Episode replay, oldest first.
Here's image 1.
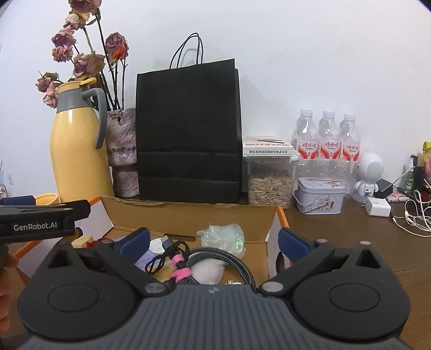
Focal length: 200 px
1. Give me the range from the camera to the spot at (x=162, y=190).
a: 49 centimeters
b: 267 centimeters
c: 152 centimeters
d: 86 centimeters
a
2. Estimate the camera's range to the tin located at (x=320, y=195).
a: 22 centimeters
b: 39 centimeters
b
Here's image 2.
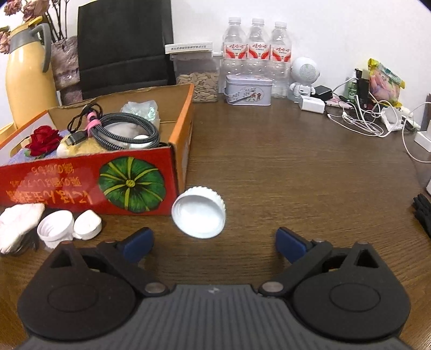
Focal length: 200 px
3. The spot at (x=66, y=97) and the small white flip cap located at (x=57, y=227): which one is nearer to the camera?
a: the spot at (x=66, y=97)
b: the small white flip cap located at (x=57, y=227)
b
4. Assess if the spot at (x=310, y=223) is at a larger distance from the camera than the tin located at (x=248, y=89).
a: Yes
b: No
b
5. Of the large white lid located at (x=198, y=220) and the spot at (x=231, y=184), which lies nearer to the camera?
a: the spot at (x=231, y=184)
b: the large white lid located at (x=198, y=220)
b
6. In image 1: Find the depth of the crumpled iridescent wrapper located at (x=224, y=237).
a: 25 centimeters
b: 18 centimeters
a
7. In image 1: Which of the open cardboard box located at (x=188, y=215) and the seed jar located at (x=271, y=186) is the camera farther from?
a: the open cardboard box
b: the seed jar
b
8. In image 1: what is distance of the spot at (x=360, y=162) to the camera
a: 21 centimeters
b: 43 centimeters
b
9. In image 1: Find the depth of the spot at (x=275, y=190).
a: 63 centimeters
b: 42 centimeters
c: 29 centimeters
b
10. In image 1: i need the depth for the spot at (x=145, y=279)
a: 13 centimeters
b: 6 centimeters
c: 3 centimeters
b
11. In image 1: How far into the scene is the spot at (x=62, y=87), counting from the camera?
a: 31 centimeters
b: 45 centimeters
a
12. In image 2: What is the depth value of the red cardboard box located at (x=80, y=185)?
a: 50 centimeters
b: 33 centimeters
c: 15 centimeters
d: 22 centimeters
c
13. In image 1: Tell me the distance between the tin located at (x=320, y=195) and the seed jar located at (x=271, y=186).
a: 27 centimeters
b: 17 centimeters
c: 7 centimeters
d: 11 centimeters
d
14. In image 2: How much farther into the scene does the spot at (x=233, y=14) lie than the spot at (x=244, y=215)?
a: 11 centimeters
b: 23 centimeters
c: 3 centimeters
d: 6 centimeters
b
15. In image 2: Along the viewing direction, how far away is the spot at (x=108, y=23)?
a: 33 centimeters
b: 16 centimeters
a
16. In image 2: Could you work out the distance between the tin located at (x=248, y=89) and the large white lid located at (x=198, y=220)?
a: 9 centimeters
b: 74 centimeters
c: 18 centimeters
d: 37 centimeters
d
